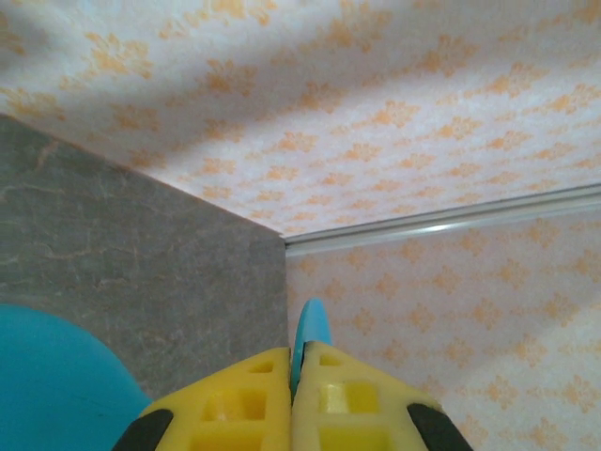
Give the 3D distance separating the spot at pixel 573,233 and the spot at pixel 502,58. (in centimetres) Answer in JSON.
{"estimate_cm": 50.5}
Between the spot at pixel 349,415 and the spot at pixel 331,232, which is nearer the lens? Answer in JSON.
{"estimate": "spot at pixel 349,415"}
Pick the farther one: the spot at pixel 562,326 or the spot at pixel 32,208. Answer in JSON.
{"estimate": "spot at pixel 562,326"}
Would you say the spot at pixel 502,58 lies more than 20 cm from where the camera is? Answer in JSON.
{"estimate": true}
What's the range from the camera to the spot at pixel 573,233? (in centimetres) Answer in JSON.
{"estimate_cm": 68.5}
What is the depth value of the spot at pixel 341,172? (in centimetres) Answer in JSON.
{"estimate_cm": 56.9}
